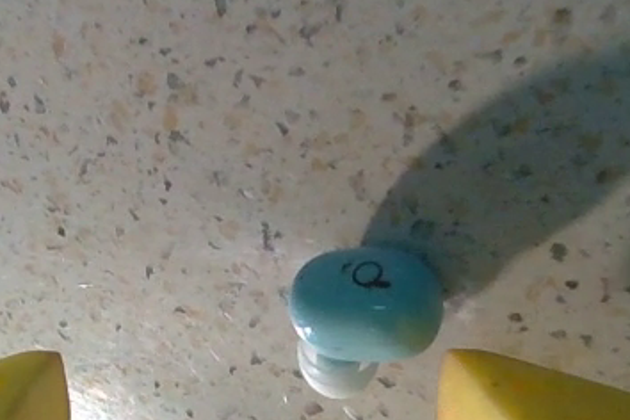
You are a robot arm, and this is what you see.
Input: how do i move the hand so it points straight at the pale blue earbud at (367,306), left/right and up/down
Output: Right 15 millimeters, up 11 millimeters
